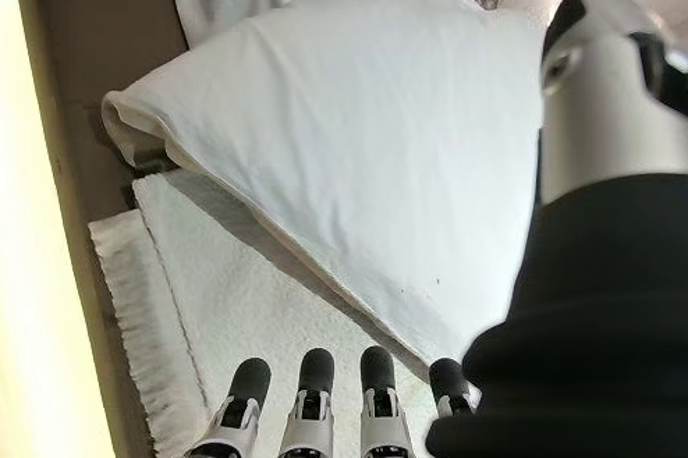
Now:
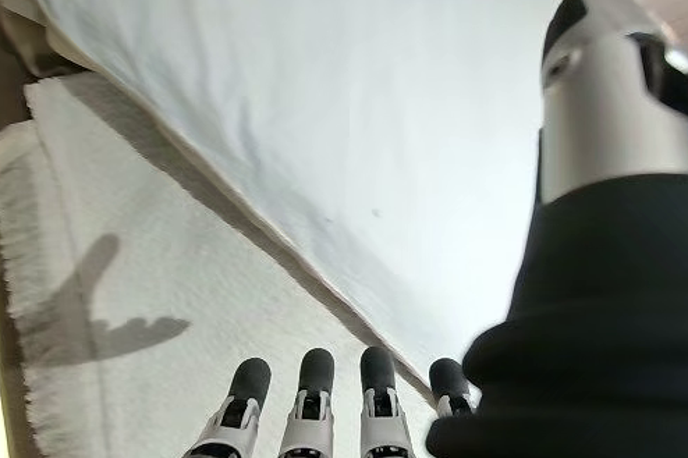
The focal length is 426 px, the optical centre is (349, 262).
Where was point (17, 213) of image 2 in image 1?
[130, 290]
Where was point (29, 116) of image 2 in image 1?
[135, 205]
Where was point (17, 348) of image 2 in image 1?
[137, 405]
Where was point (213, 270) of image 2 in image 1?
[303, 332]
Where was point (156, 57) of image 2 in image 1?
[258, 164]
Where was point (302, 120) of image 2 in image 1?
[377, 209]
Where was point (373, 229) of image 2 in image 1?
[436, 295]
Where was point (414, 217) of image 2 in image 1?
[464, 280]
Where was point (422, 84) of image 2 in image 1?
[459, 158]
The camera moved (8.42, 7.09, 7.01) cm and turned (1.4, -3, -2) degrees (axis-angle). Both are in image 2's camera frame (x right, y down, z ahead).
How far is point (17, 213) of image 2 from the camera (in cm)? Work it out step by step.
In image 1: (130, 290)
Lens distortion: small
With the camera's turn undone = (130, 290) rotated by (-1.4, 3, 2) degrees = (156, 293)
Disparity in x = 156 - 17 = 139 px
Pixels from centre = 156 - 349 = -193 px
Depth = (focal length · move right - pixels from centre · move ahead) / disparity = (426 · 8.42 - (-193) · 7.01) / 139 = (3586.92 - (-1352.93)) / 139 = 4939.85 / 139 = 35.5 cm
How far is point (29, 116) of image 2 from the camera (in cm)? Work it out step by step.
In image 1: (135, 205)
Lens distortion: small
With the camera's turn undone = (135, 205) rotated by (-1.4, 3, 2) degrees = (165, 210)
Disparity in x = 165 - 29 = 136 px
Pixels from centre = 165 - 349 = -184 px
Depth = (focal length · move right - pixels from centre · move ahead) / disparity = (426 · 8.42 - (-184) · 7.01) / 136 = (3586.92 - (-1289.84)) / 136 = 4876.76 / 136 = 35.9 cm
